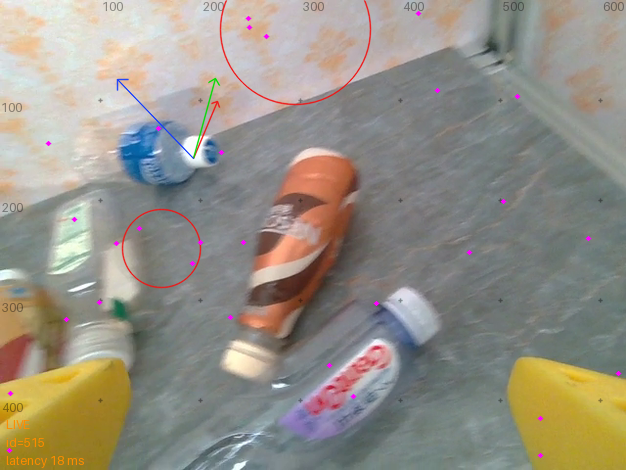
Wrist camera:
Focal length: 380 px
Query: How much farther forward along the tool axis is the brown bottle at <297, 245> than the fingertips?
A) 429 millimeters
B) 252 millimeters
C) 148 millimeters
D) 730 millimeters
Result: C) 148 millimeters
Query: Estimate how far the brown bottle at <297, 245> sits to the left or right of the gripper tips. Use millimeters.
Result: 13 millimeters left
